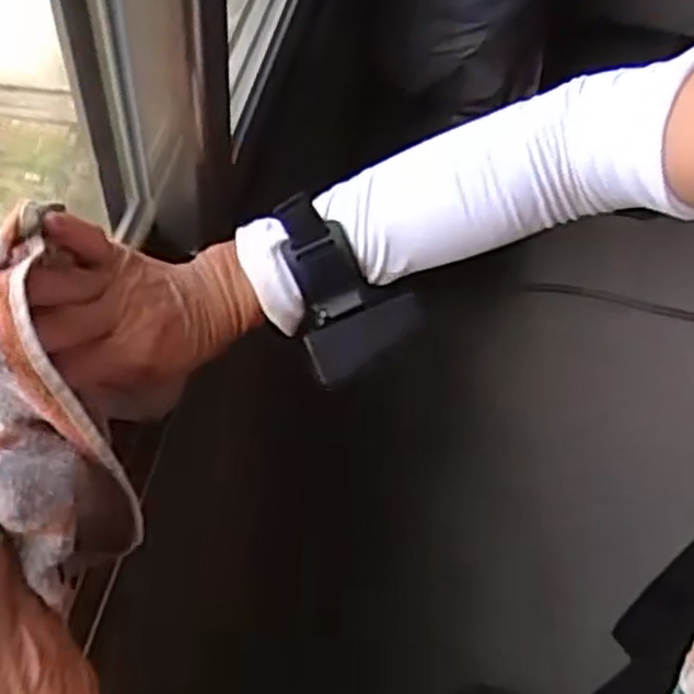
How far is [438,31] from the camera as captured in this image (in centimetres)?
118.4

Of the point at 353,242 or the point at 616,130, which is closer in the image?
the point at 616,130

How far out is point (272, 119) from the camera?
1232 millimetres

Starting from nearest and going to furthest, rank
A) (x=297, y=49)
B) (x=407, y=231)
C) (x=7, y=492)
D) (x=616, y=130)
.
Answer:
(x=7, y=492) < (x=616, y=130) < (x=407, y=231) < (x=297, y=49)

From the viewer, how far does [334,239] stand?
18.18 inches

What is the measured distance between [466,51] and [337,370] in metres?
0.87

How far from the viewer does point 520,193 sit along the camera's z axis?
45.5 cm

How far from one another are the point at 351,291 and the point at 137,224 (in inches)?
6.57

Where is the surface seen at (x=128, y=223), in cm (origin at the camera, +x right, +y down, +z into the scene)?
(-14.6, -8.2, 55.3)

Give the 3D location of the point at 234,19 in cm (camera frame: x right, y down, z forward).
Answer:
(-11.2, -32.8, 82.1)

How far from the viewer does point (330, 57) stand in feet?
3.87

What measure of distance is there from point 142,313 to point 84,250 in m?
0.04

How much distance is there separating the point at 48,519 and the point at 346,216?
22.0 cm

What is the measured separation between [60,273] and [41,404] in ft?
0.20

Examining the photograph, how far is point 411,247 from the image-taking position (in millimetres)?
466

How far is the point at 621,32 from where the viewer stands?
1.74m

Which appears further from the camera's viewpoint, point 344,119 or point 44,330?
point 344,119

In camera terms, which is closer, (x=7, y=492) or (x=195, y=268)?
(x=7, y=492)

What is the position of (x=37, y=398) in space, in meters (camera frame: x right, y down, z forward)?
(-0.138, 0.023, 0.372)

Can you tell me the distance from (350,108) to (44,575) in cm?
98.8

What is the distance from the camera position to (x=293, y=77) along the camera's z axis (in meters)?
1.19

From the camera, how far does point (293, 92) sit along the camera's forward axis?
3.965ft

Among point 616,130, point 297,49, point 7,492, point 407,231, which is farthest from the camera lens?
point 297,49
